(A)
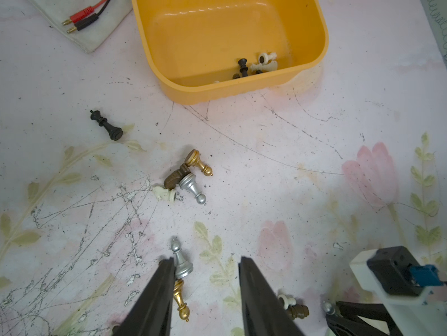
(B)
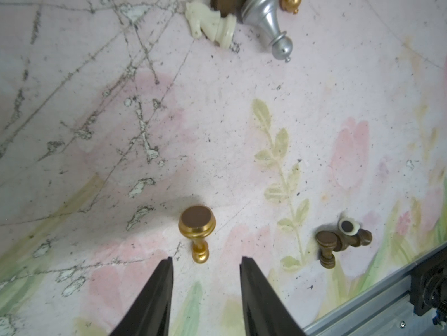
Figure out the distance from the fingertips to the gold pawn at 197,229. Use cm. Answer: 2.7 centimeters
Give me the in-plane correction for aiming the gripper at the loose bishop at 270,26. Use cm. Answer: 4.0 centimeters right; 10.7 centimeters up
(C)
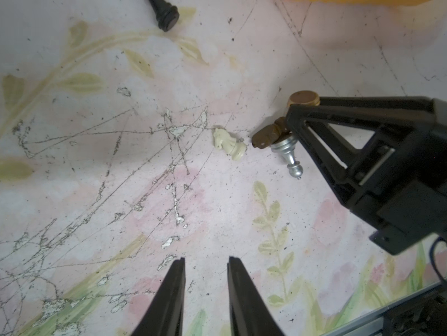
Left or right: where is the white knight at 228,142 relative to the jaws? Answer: Right
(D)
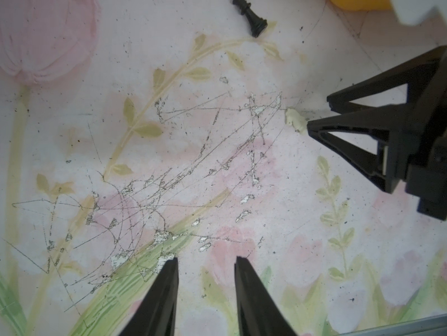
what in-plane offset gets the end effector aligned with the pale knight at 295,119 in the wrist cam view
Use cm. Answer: 10.3 centimeters right; 3.2 centimeters up
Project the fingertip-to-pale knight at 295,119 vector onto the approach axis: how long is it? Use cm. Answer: 15.7 centimeters
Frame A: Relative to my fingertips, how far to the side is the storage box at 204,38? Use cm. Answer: 0.5 centimeters left
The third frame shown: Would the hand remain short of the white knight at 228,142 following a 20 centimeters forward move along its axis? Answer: No
